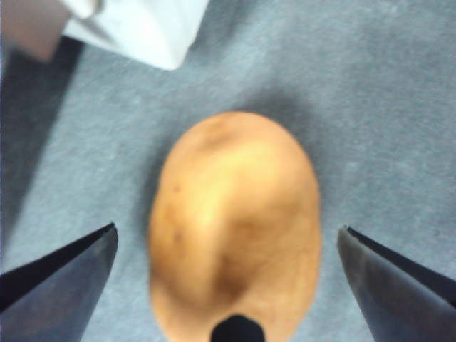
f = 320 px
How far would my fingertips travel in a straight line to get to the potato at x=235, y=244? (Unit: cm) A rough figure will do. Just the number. 5
